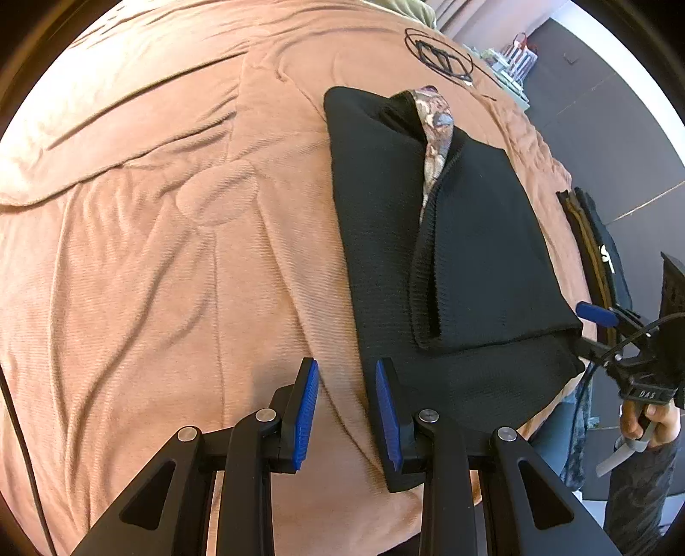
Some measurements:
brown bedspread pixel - (x=171, y=257)
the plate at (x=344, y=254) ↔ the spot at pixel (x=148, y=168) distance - No plate visible
